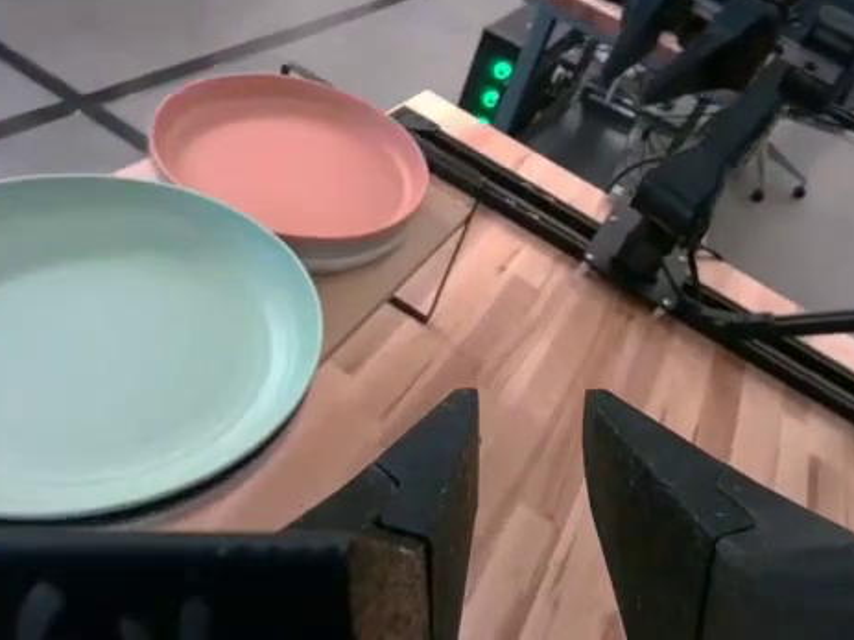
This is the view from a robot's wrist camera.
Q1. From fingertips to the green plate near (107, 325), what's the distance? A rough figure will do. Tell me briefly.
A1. I'd put it at 271 millimetres.

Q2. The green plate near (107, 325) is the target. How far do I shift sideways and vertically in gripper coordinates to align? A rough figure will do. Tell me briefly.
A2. You'd move 198 millimetres left and 51 millimetres down.

